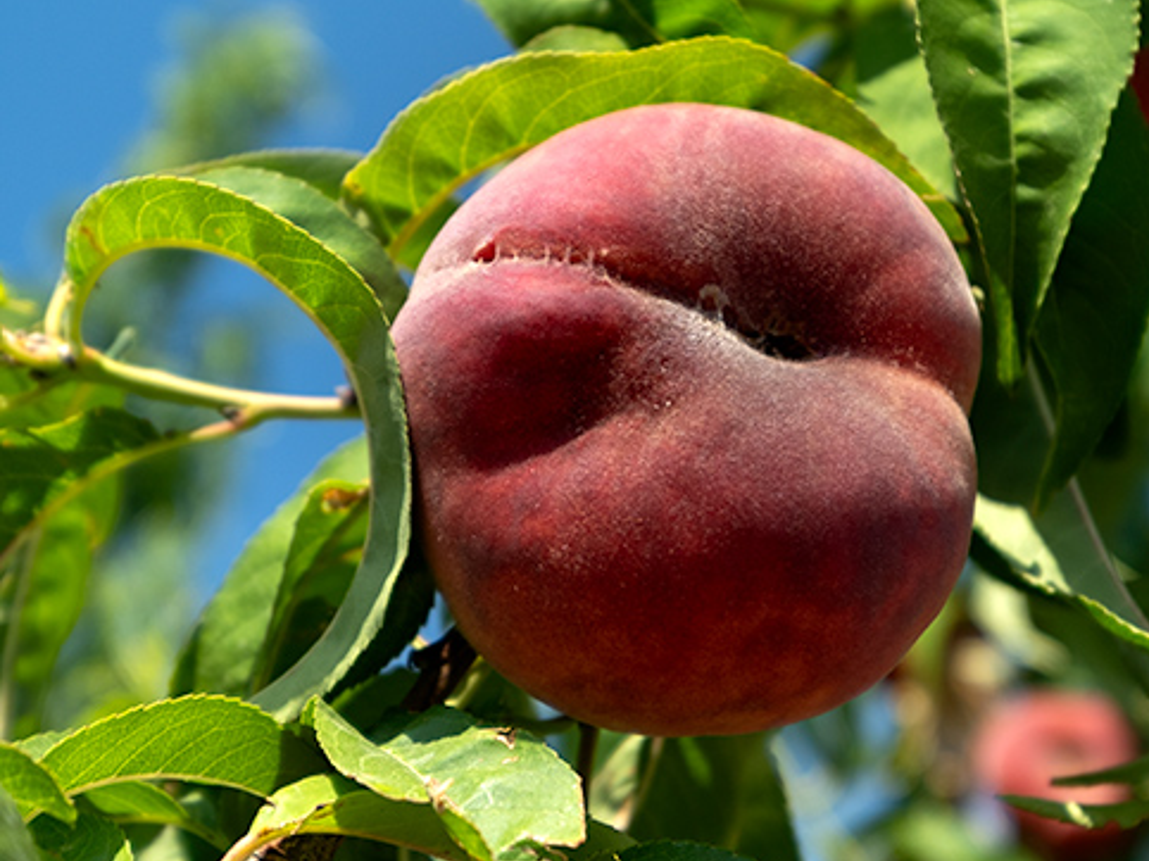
Prompt: Is the ripe peach at (x=691, y=417) at less than 51 cm from the camera? (Y/N)
Response: Y

Prompt: Is the point at (x=814, y=429) at less than 10 cm from the camera? (Y/N)
Response: N

Prompt: Is the green leaf at (x=581, y=96) at less than 20 cm from the camera? (Y/N)
Response: N

Prompt: Is the shaded leaf at (x=343, y=329) at less than 53 cm from the camera? (Y/N)
Response: Y

